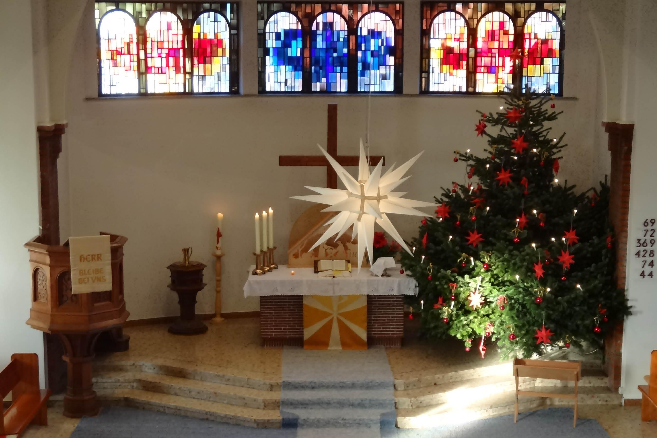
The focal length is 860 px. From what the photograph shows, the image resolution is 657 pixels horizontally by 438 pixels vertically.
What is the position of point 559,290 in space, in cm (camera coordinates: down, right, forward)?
(85, 276, 1027)

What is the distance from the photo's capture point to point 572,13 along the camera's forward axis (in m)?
12.9

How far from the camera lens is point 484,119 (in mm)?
10766

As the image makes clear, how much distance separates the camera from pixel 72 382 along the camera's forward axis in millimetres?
10188

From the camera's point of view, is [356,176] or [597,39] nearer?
[597,39]

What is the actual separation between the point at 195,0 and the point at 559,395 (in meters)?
7.62

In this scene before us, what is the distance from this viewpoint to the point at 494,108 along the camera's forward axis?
1302 cm

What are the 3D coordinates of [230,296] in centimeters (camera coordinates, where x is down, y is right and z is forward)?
(119, -151, 1318)

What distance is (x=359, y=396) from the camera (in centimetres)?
1033

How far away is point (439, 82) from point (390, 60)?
83cm

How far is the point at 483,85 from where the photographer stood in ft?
43.6

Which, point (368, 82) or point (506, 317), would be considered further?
point (368, 82)

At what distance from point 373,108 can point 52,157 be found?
4.92 meters

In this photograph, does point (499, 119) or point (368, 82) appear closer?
point (499, 119)

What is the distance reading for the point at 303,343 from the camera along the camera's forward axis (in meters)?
11.8

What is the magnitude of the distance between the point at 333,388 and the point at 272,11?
588cm

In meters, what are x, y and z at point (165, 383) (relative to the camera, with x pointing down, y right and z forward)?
(2.04, -2.02, 10.66)

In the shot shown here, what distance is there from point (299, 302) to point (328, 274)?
576 mm

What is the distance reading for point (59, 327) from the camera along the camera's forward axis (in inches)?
385

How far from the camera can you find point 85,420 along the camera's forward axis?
33.2ft

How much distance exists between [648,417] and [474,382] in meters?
2.05
